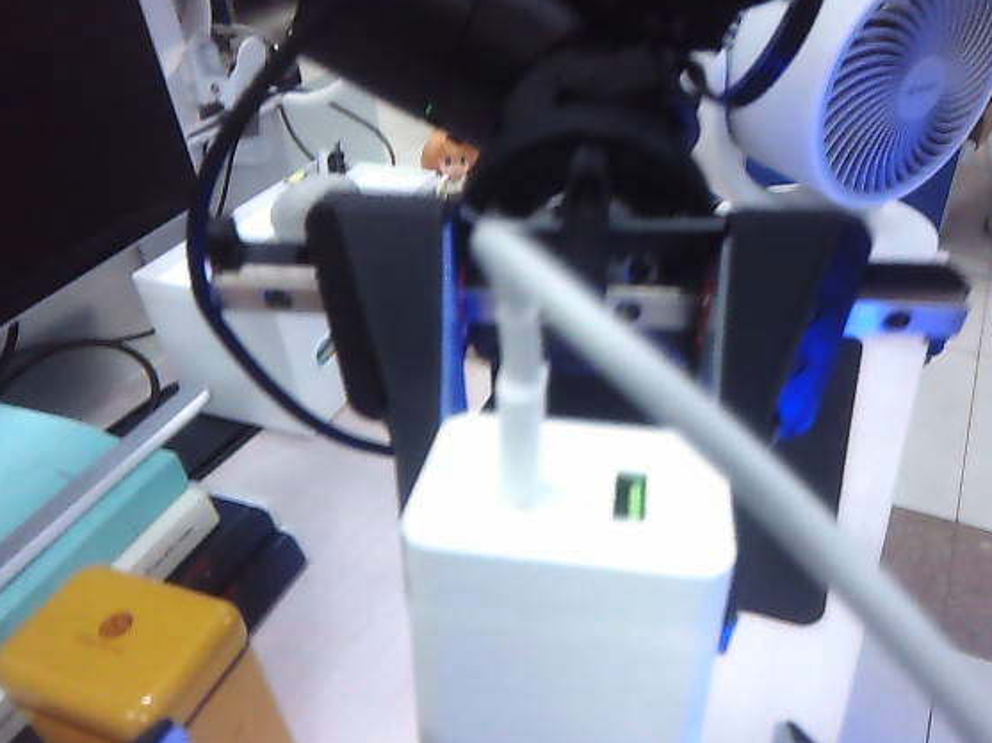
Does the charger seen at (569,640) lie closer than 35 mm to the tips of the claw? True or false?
true

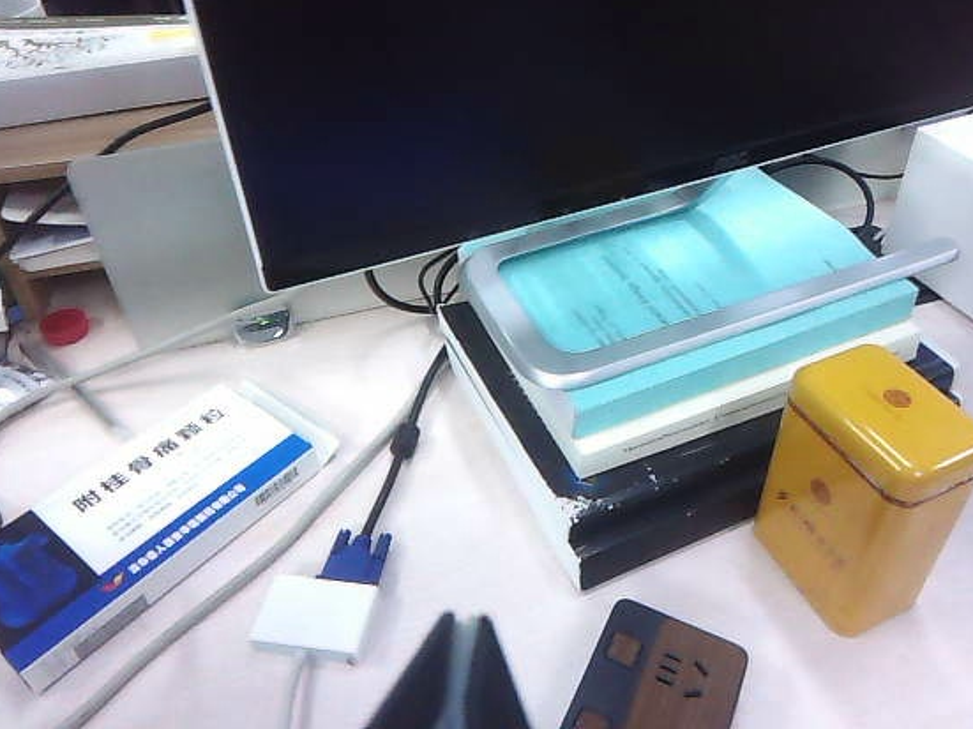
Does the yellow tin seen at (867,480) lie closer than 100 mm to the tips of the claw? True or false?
false

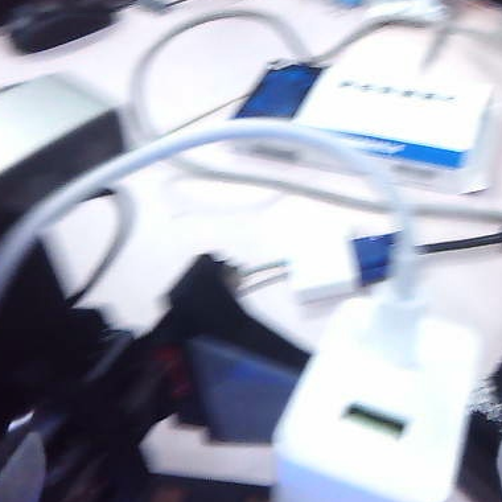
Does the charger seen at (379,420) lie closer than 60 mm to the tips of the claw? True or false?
true

